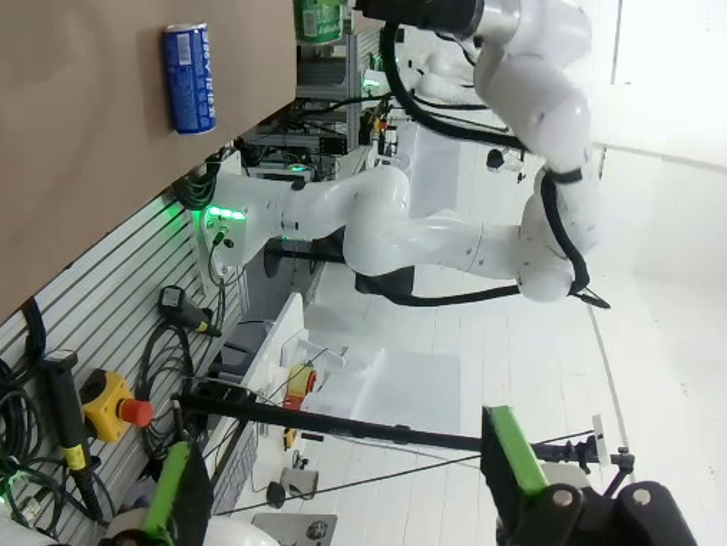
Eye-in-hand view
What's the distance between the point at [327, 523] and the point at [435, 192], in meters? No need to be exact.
A string stretched from the point at [327, 523] to the point at [435, 192] would measure 2.28 m.

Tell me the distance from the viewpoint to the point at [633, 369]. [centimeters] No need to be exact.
The estimated depth of the point at [633, 369] from the camera is 371 cm.

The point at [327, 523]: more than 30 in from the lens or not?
yes

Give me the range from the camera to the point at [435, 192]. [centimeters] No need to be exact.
Seen from the camera, the point at [435, 192] lies at a depth of 308 cm.

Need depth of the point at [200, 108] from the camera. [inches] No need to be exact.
The distance between the lens and the point at [200, 108] is 23 in.

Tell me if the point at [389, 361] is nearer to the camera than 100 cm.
no

